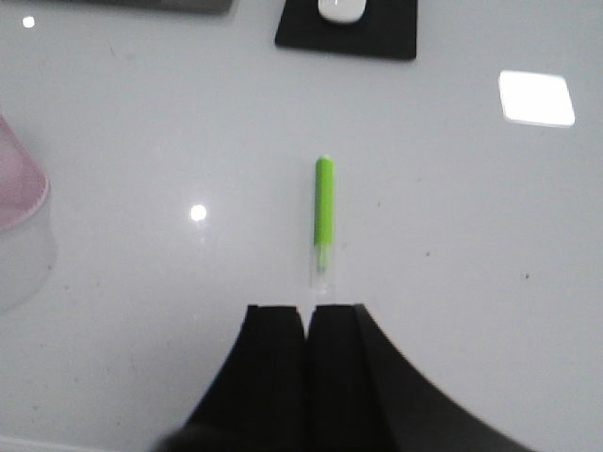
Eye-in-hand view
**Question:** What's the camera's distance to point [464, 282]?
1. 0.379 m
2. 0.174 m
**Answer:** 1. 0.379 m

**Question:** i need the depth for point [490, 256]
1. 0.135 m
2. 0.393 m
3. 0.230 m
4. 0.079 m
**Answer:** 2. 0.393 m

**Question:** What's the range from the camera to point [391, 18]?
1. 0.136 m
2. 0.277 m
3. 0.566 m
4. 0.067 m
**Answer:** 3. 0.566 m

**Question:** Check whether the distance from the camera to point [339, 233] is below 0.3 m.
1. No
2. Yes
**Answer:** 1. No

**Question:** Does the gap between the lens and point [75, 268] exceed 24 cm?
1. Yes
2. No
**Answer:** 1. Yes

